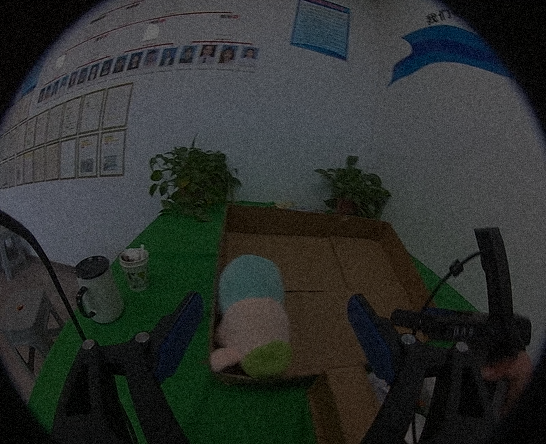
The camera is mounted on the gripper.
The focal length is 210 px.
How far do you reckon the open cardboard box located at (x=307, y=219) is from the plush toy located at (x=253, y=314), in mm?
299 millimetres

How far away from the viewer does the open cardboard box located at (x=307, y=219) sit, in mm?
485 millimetres

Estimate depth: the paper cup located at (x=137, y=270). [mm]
370 millimetres

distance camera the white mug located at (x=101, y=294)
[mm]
261 millimetres

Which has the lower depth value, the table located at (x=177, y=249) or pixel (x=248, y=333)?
pixel (x=248, y=333)

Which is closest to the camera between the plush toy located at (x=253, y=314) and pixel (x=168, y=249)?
the plush toy located at (x=253, y=314)

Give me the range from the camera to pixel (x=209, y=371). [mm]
260 millimetres

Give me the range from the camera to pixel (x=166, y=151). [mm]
1070 millimetres

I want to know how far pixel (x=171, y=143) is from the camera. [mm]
1057 millimetres

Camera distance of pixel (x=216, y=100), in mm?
1000 millimetres

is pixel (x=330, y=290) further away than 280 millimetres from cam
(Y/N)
Y

